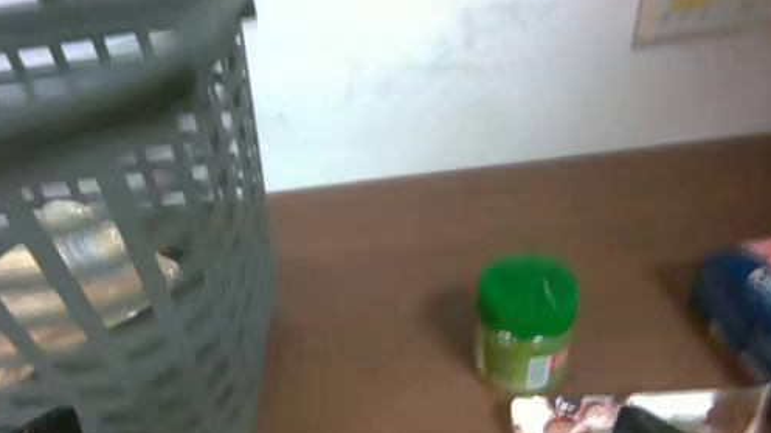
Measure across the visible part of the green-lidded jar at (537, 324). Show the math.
Actual size: about 5.8 cm
Endpoints: (480, 323), (572, 326)
Size in the image = sqrt((572 - 480)^2 + (326 - 323)^2) = 92 px
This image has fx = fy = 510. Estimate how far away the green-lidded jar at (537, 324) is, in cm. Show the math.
Distance = focal length * actual size / size in the image = 510 * 5.8 / 92 = 32.2 cm
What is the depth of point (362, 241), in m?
0.545
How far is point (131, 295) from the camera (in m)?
0.221
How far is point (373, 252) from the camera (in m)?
0.526
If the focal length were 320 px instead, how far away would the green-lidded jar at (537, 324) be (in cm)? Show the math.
Distance = focal length * actual size / size in the image = 320 * 5.8 / 92 = 20.2 cm
